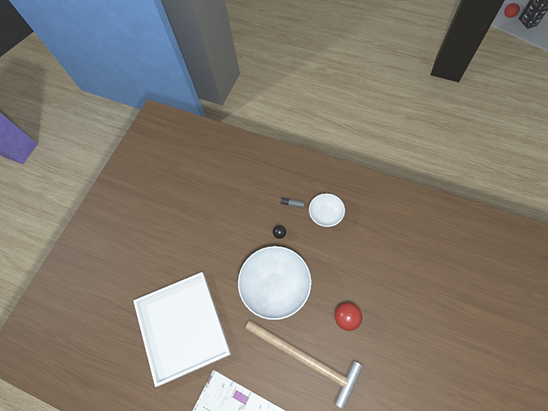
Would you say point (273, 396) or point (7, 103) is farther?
point (7, 103)

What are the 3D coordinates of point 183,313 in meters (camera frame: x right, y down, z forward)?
(-0.248, 0.296, 1.037)

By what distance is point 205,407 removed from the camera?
0.94 meters

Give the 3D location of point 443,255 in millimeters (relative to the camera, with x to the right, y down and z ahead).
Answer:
(472, 138, 1054)

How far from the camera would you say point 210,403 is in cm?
94.0

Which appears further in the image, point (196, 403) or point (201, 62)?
point (201, 62)

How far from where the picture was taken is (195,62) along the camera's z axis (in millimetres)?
1819

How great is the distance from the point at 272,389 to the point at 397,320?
1.201 ft

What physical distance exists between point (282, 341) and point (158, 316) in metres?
0.35

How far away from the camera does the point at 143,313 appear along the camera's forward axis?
104.4 cm

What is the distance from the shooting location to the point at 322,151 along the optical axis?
1.93m

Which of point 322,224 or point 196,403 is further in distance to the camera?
point 322,224

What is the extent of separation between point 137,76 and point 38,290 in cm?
110.7

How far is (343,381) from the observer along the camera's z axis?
927mm

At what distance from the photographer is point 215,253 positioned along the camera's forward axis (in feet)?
3.61

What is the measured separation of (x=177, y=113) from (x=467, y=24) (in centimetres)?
138.0

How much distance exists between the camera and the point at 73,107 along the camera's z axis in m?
2.14
